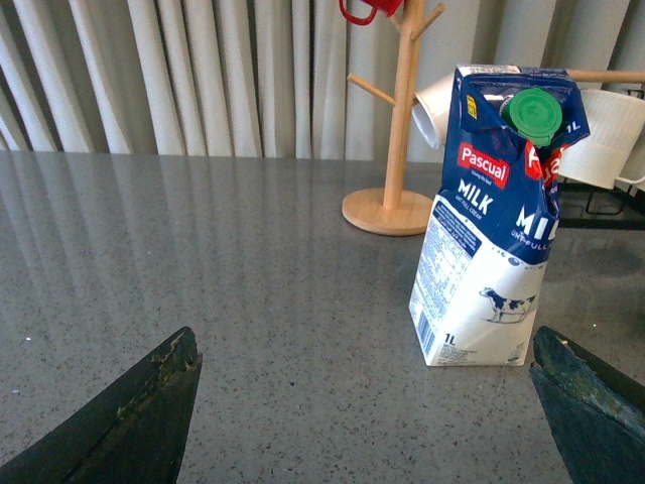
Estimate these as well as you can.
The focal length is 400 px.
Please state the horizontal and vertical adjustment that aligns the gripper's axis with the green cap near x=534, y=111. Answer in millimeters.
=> 108 mm right, 25 mm up
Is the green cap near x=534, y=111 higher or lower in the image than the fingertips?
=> higher
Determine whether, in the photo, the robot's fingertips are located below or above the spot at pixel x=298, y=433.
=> above
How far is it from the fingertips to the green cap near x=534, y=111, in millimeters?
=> 186 mm
